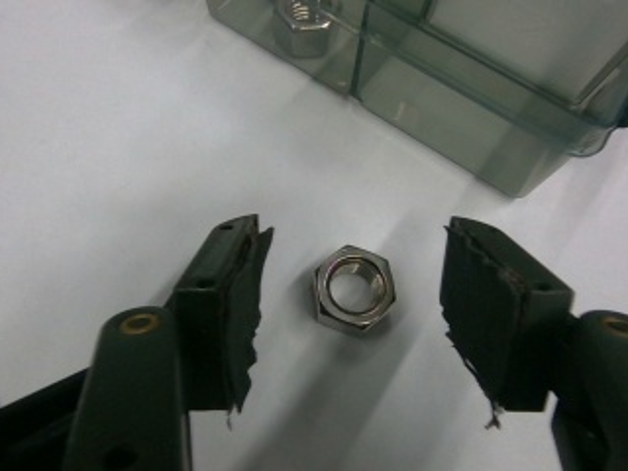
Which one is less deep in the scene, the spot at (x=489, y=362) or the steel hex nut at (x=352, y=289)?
spot at (x=489, y=362)
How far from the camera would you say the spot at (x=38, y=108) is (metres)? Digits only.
0.139
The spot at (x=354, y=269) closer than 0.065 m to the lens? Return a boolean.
False
